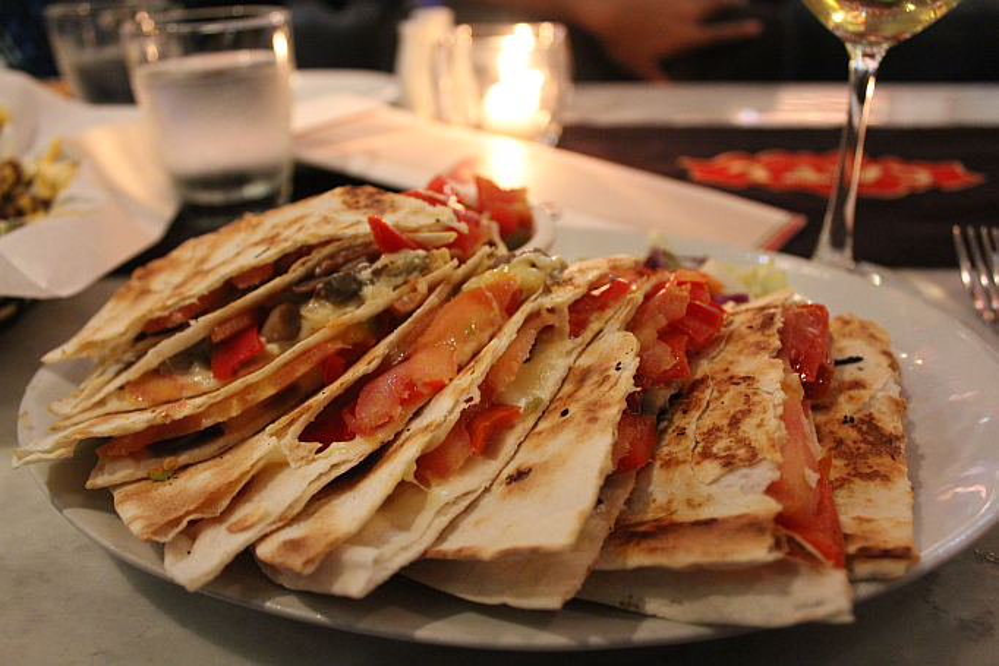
Comparing the quesadilla wedge located at 235,394 and the spot at pixel 104,150, the smaller distance from the camera belongs to the quesadilla wedge located at 235,394.
The extra depth of the glass candle holder located at 506,78 over the spot at pixel 835,552 is 0.340 m.
The food on plate located at 491,420 is at a depth of 0.278 m.
The z-distance from the camera to the spot at pixel 358,521 is 0.254 m.
From the look of it, the spot at pixel 661,313 is 0.303 m from the camera.
The quesadilla wedge located at 235,394 lies at a distance from the food on plate located at 491,420 of about 0.072 m.
